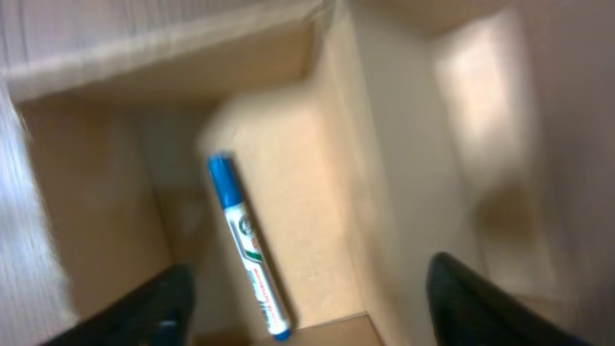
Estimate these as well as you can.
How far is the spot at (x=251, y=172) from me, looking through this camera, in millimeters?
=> It's about 240 millimeters away.
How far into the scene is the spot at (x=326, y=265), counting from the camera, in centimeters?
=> The camera is 24.6 centimeters from the spot at (x=326, y=265).
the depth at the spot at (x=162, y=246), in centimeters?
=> It's roughly 23.0 centimeters from the lens.
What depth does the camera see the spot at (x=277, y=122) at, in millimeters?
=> Looks like 241 millimeters.
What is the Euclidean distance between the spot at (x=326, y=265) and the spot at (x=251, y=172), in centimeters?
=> I'd say 9.4 centimeters.
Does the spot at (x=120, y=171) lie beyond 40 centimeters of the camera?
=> No.
